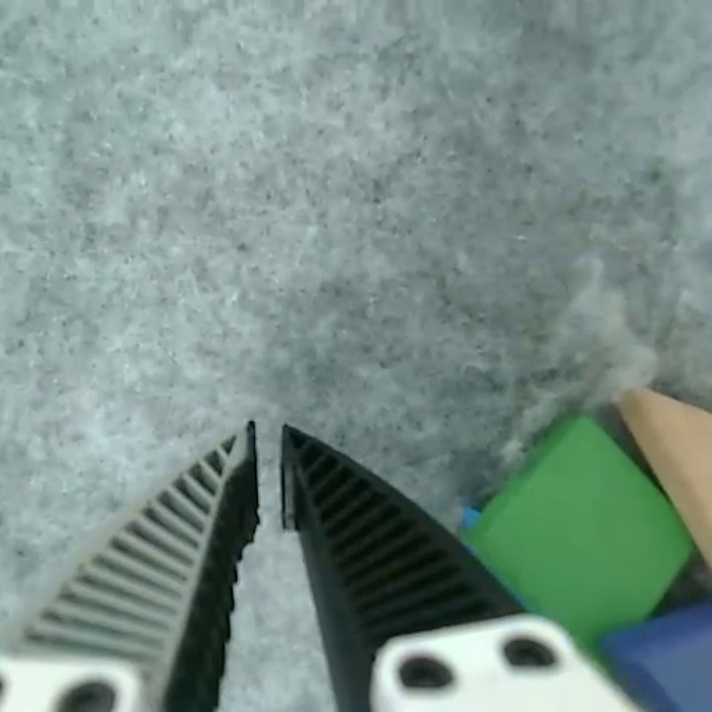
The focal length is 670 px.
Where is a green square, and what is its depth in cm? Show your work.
Position in the image: (580, 534)
Endpoints: (520, 474), (653, 607)
Size in pixels = sqrt((653 - 520)**2 + (607 - 474)**2) = 188 px
Real size ~ 3.3 cm
Depth = focal length * real size / size in pixels = 670 * 3.3 / 188 = 11.8 cm
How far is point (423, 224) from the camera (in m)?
0.13
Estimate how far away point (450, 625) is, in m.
0.08
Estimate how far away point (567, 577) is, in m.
0.12
